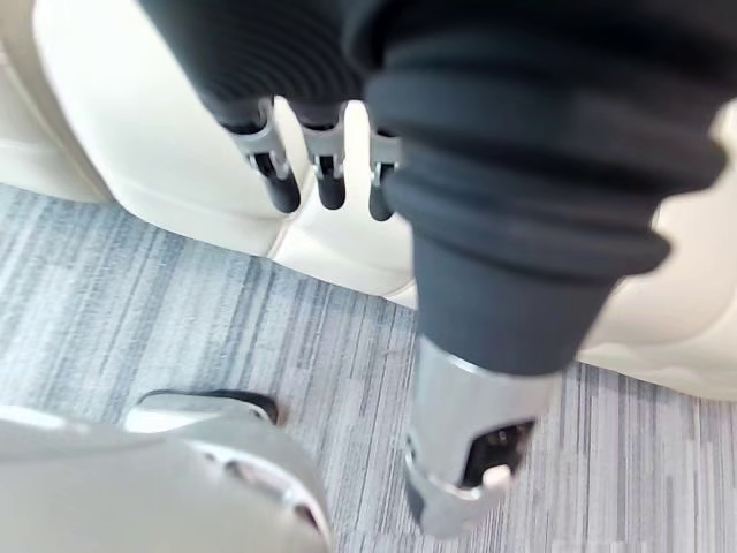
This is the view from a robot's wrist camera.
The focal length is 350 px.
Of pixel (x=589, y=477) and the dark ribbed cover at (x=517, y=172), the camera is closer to the dark ribbed cover at (x=517, y=172).
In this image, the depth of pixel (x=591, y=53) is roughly 1.5in.
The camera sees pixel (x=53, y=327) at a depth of 20.3in.
